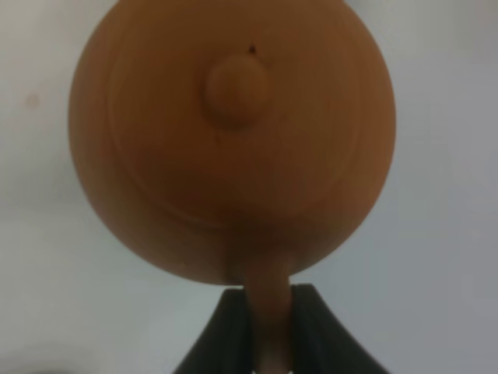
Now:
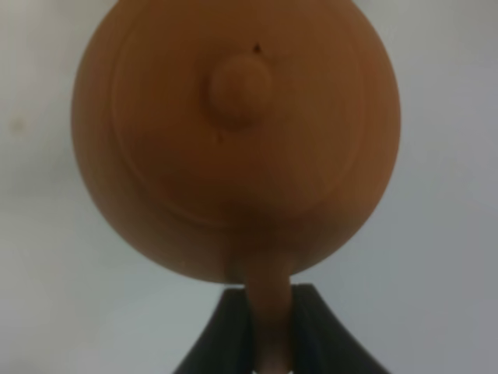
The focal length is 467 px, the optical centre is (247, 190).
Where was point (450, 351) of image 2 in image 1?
out of view
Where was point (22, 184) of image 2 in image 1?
[41, 161]
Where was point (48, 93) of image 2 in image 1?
[58, 67]
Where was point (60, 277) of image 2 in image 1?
[89, 257]
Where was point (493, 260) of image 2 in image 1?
out of view
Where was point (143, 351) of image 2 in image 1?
[181, 334]
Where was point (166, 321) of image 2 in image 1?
[202, 303]
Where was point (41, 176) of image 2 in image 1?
[60, 153]
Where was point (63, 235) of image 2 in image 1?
[88, 214]
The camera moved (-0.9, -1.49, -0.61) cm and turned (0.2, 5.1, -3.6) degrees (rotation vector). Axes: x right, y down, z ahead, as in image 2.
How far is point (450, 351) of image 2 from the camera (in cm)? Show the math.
Same point in image 1: out of view, so can't triangulate
Depth ≈ 33.7 cm
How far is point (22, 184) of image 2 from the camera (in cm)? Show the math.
Same point in image 1: (41, 161)
Lens distortion: small
With the camera's turn undone = (41, 161) rotated by (-0.2, -5.1, 3.6) degrees = (-8, 147)
Shift in y = 147 - 184 = -37 px
Pixels from centre = 147 - 190 = -43 px
Depth = (focal length * move down - pixels from centre * move ahead) / shift = (467 * (-1.49) - (-43) * (-0.61)) / (-37) = (-695.83 - 26.23) / (-37) = -722.06 / (-37) = 19.5 cm
